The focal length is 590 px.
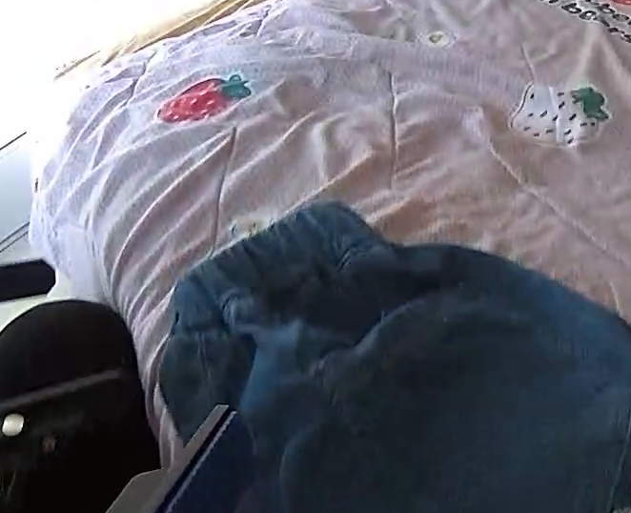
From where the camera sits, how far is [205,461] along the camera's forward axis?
0.330 feet

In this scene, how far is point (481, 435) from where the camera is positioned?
0.678 ft

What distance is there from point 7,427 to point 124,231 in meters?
0.240

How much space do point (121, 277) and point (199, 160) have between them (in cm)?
9.5

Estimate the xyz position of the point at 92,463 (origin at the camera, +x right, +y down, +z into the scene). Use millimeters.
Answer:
(-125, 107, 285)

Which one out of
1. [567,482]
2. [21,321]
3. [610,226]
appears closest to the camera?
[567,482]

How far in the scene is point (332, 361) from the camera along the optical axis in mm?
203

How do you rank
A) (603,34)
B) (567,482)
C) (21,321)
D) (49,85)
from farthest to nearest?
(49,85)
(603,34)
(21,321)
(567,482)

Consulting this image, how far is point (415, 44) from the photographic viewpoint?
1.402 feet

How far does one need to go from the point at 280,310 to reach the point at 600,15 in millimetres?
426

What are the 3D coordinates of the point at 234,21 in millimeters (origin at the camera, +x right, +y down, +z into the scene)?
(-90, -231, 551)

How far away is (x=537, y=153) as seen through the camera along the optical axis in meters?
0.345

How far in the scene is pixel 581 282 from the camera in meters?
0.272

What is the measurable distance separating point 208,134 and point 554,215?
0.246m

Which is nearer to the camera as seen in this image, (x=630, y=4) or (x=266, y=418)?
(x=266, y=418)

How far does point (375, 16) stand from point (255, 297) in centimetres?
35.2

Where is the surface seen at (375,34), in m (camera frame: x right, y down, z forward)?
(0.044, -0.187, 0.470)

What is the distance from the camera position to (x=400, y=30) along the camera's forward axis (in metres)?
0.475

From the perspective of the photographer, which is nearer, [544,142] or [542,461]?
[542,461]

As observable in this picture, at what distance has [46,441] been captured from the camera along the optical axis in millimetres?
165

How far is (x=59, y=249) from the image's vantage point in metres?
0.459

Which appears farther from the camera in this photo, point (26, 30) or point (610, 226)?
point (26, 30)

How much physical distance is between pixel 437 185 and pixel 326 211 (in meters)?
0.102
